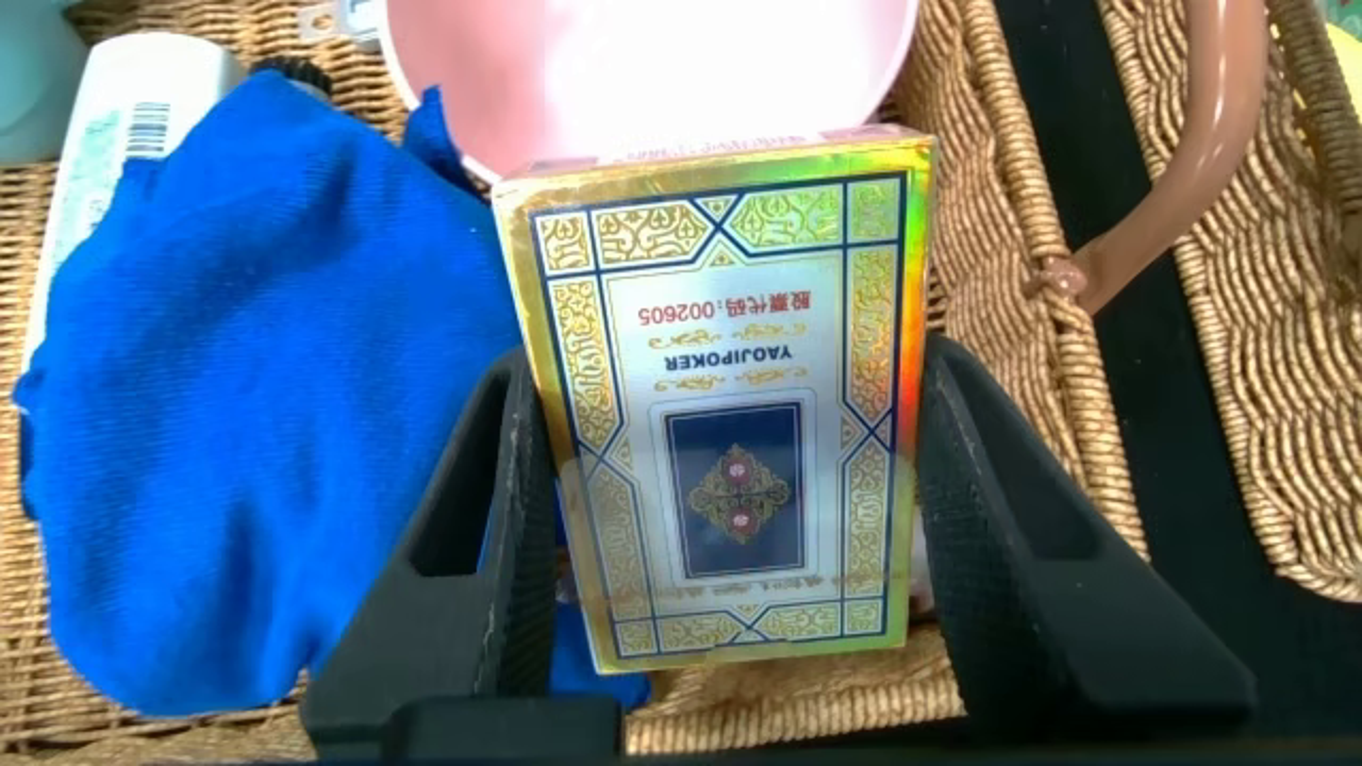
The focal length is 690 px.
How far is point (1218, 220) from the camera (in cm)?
22.9
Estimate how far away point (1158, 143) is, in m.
0.252
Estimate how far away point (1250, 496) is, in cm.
22.5
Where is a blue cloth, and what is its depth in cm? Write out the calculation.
Location: (281, 315)
Edges: (72, 665), (386, 143)
Span in pixels = √((386 - 72)² + (665 - 143)²) = 609 px
Real span ≈ 12.8 cm
Depth = focal length × real span / span in pixels = 690 × 12.8 / 609 = 14.5 cm
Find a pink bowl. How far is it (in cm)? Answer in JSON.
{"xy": [575, 77], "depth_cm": 24.6}
